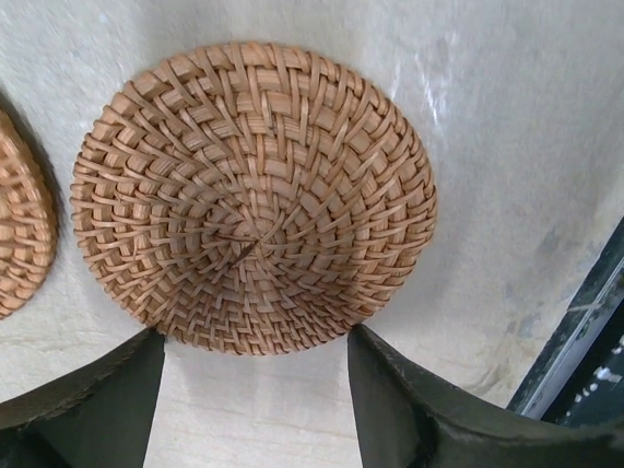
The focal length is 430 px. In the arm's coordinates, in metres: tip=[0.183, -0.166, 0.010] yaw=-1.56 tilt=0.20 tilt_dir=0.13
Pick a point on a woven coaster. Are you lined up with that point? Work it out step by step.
Woven coaster: at (256, 199)
Where the gripper would land: (256, 334)
Offset right in the picture: about 0.003 m
Offset up in the picture: about 0.056 m
Picture right, in the arm's axes = (cos(yaw), sin(yaw)) = (cos(-1.56), sin(-1.56)) = (0.011, -1.000)
Picture up, in the arm's axes = (-sin(yaw), cos(yaw)) = (1.000, 0.011)
Move = offset right * picture right + offset up * picture up = 0.003 * (0.011, -1.000) + 0.056 * (1.000, 0.011) = (0.056, -0.002) m
New position = tip + move = (0.183, -0.166) + (0.056, -0.002) = (0.239, -0.168) m
Distance to move = sqrt(0.056^2 + (-0.002)^2) = 0.056 m
Lined up (within 0.02 m)? 0.056 >= 0.02, so no
